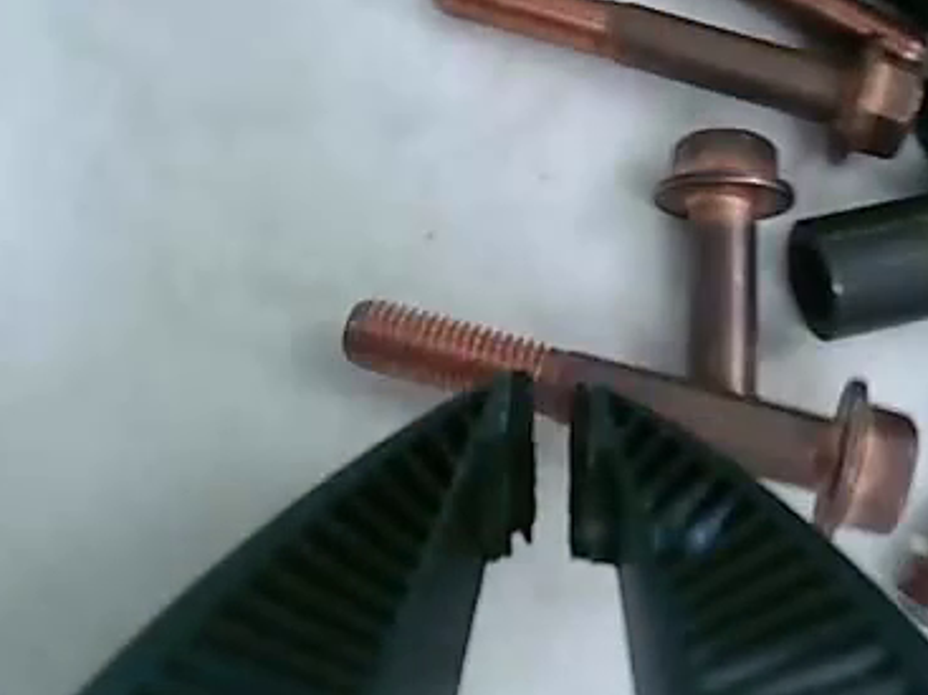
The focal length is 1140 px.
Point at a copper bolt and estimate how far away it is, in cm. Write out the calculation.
Location: (853, 456)
Endpoints: (462, 321), (910, 479)
Size in the image = sqrt((910 - 462)^2 + (479 - 321)^2) = 475 px
True size ≈ 6.8 cm
Depth = focal length * true size / size in the image = 1140 * 6.8 / 475 = 16.3 cm
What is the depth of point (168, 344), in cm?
17.1
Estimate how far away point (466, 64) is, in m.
0.19
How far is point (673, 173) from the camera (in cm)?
18.0
